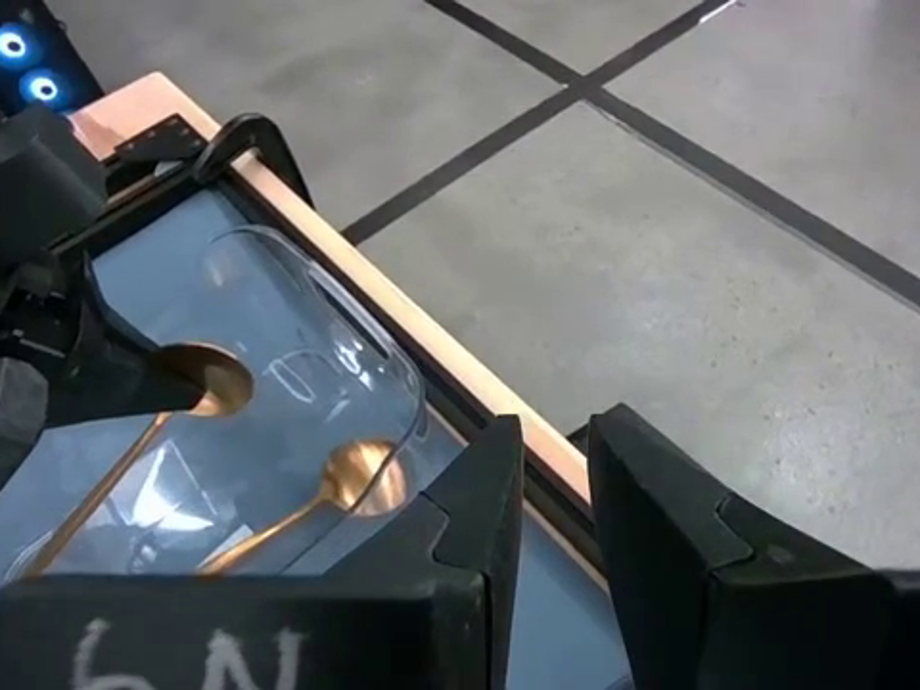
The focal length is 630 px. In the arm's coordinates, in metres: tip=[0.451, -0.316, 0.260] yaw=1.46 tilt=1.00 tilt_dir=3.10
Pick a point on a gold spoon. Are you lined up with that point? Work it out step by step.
Gold spoon: pixel (355, 482)
Going straight down, the gripper lands at: (578, 673)
Gap right in the image ≈ -0.120 m
Gap up in the image ≈ 0.094 m
Image right, in the arm's axes = (cos(yaw), sin(yaw)) = (cos(1.46), sin(1.46)) = (0.111, 0.994)
Image up, in the arm's axes = (-sin(yaw), cos(yaw)) = (-0.994, 0.111)
Move = gap right * image right + gap up * image up = -0.120 * (0.111, 0.994) + 0.094 * (-0.994, 0.111) = (-0.107, -0.109) m
New position = tip + move = (0.451, -0.316) + (-0.107, -0.109) = (0.344, -0.425) m
Length of the move = sqrt((-0.107)^2 + (-0.109)^2) = 0.153 m
Lined up (within 0.02 m)? 0.153 >= 0.02, so no
